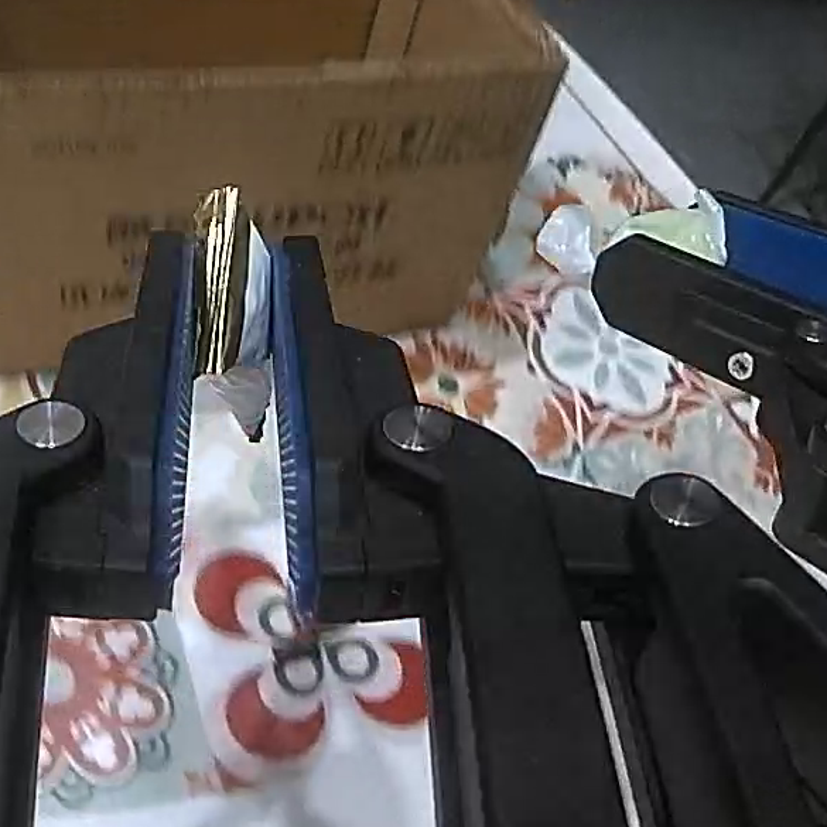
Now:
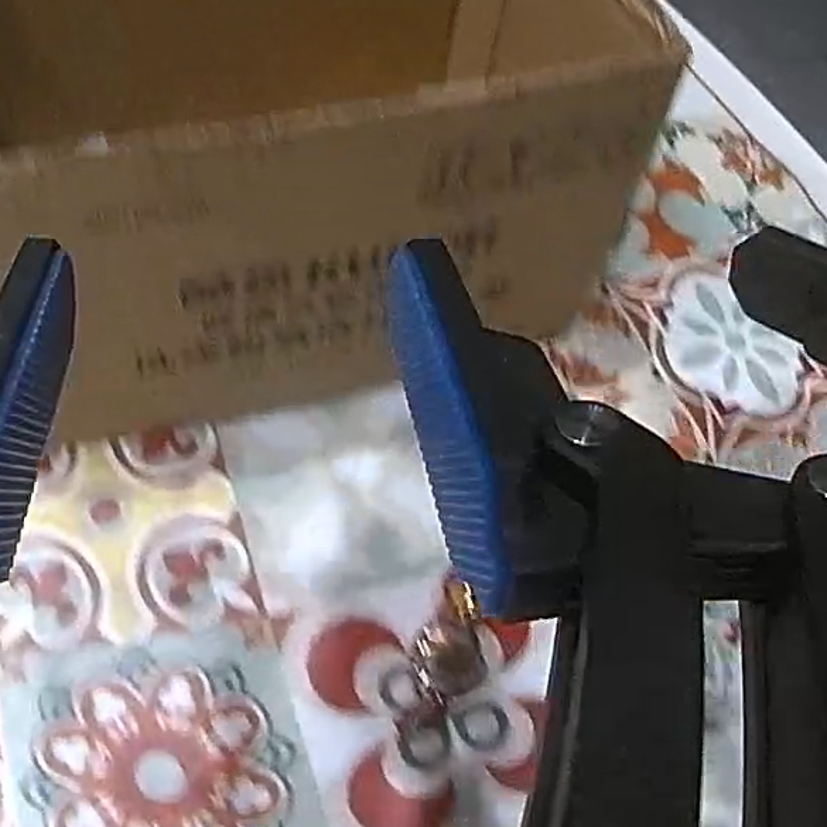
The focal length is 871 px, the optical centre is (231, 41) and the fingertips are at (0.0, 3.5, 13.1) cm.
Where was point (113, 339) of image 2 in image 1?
[44, 270]
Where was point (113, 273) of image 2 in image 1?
[50, 201]
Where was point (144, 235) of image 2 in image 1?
[81, 166]
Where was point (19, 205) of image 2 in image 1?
out of view
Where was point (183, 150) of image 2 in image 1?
[122, 90]
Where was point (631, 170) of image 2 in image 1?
[509, 169]
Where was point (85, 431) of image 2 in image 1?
[6, 365]
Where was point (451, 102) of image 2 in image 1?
[352, 77]
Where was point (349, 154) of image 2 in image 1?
[261, 113]
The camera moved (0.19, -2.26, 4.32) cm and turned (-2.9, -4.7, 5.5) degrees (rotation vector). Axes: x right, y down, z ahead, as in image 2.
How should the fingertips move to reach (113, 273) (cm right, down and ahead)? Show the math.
In image 1: (50, 201)
Lens distortion: small
Without the rotation = (50, 201) rotated by (2.9, 4.7, -5.5) degrees = (138, 167)
Parallax in y = 167 - 273 = -106 px
Pixels from centre = 167 - 41 = 126 px
Depth = (focal length · move down - pixels from centre · move ahead) / parallax = (871 · (-2.26) - 126 · 4.32) / (-106) = (-1968.46 - 544.32) / (-106) = -2512.78 / (-106) = 23.7 cm
Right of the camera ≈ -3.3 cm
Down from the camera ≈ 6.5 cm
From the fingertips = (right, down, depth) - fingertips = (-3.3, 6.5, 23.7) - (0.0, 3.5, 13.1) = (-3.3, 3.0, 10.6) cm
Is that point where the fingertips would close? no
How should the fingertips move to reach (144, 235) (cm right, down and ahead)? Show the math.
In image 1: (81, 166)
Lens distortion: small
Without the rotation = (81, 166) rotated by (2.9, 4.7, -5.5) degrees = (165, 130)
Parallax in y = 130 - 235 = -105 px
Pixels from centre = 130 - 41 = 89 px
Depth = (focal length · move down - pixels from centre · move ahead) / parallax = (871 · (-2.26) - 89 · 4.32) / (-105) = (-1968.46 - 384.48) / (-105) = -2352.94 / (-105) = 22.4 cm
Right of the camera = (x - centre x) · depth / focal length = (144 - 231) · 22.4 / 871 = -2.2 cm
Down from the camera = (y - centre y) · depth / focal length = (235 - 41) · 22.4 / 871 = 5.0 cm
From the fingertips = (right, down, depth) - fingertips = (-2.2, 5.0, 22.4) - (0.0, 3.5, 13.1) = (-2.2, 1.5, 9.3) cm
Is that point where the fingertips would close? no
